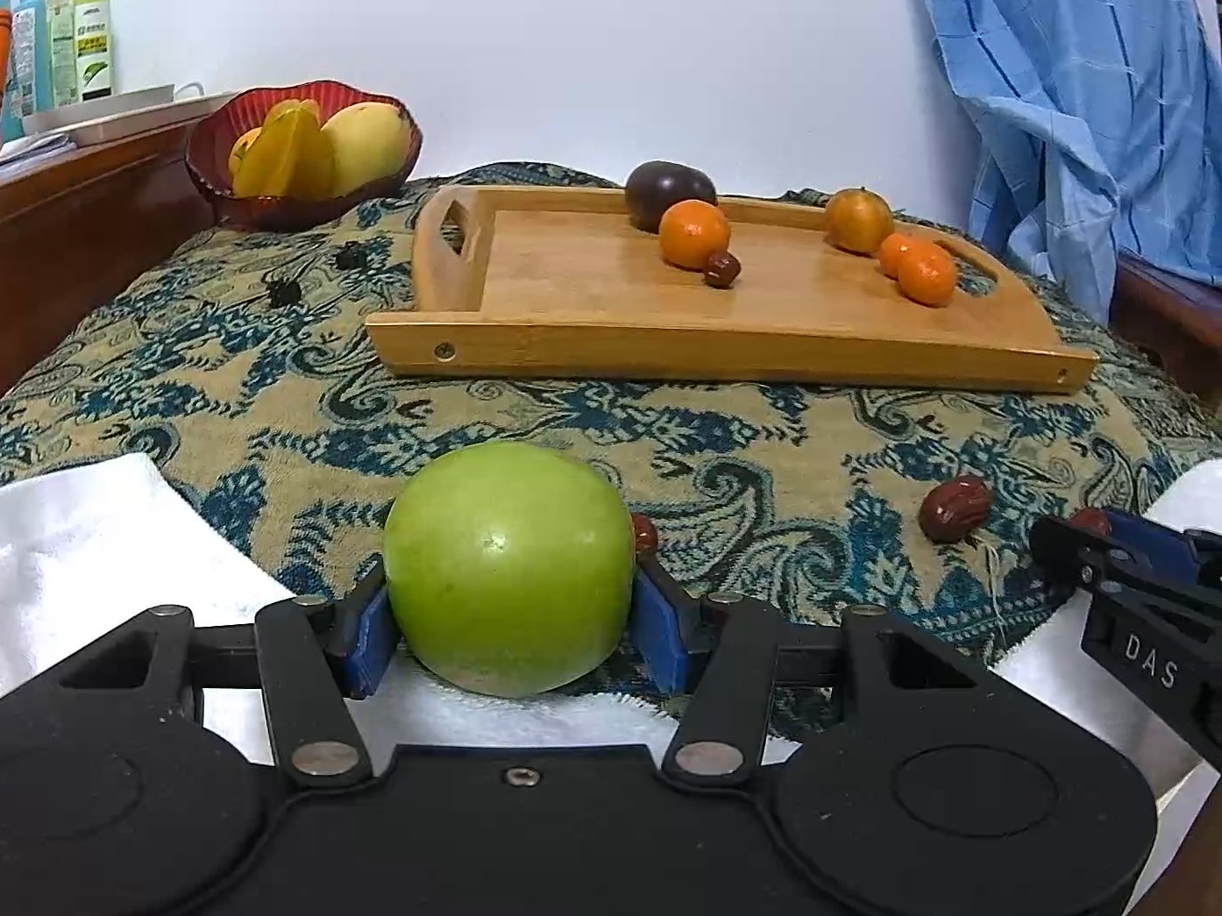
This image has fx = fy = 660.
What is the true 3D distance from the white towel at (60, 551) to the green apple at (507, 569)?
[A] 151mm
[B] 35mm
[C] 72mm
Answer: A
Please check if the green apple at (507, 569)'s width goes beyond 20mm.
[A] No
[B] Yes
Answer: B
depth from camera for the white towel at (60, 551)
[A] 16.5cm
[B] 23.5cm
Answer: A
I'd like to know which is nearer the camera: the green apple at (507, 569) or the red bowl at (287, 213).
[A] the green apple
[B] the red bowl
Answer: A
